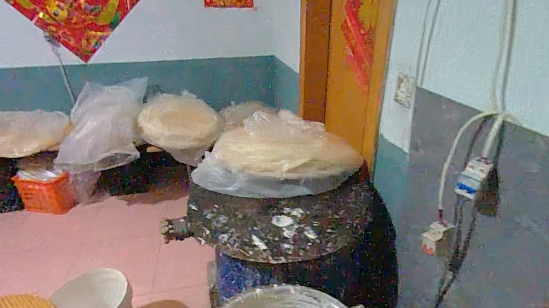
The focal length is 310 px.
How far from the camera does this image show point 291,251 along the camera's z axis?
0.858 meters

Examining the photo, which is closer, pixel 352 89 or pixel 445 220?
pixel 445 220

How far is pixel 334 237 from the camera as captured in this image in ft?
2.953

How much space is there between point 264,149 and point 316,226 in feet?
1.092

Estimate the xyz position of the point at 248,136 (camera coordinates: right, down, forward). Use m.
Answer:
(-0.097, -0.069, 1.196)

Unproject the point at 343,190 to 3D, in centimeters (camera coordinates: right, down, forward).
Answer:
(23.2, 12.3, 105.1)

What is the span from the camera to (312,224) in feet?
3.087

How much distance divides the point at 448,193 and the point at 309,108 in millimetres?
589

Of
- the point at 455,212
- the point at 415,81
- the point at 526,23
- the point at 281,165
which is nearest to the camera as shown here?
the point at 526,23

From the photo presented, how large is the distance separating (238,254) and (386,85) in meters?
0.677

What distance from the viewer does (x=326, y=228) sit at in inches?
36.56

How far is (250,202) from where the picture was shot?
1047 mm

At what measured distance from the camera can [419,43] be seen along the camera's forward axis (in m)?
0.829

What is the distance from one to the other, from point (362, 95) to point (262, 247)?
1.916 ft

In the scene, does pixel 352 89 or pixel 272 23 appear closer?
pixel 272 23

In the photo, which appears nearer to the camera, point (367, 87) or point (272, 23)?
point (272, 23)

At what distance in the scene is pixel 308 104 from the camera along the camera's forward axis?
1.165 m

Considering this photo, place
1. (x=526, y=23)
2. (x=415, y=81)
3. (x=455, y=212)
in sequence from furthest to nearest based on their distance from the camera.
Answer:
(x=415, y=81) → (x=455, y=212) → (x=526, y=23)

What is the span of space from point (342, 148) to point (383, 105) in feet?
0.680

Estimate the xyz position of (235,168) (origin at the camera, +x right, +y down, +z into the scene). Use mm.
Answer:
(-140, 53, 1126)

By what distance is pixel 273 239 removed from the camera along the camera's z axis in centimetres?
89.6

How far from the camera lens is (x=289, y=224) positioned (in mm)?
943

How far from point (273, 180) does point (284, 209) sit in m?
0.120
